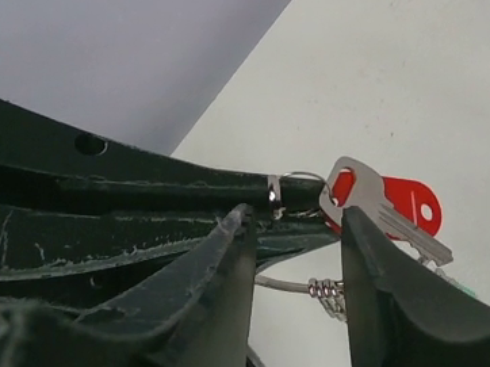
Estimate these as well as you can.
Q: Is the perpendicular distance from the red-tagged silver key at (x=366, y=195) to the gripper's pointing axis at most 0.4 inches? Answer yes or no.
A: no
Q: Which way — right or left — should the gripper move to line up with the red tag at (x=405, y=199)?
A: right
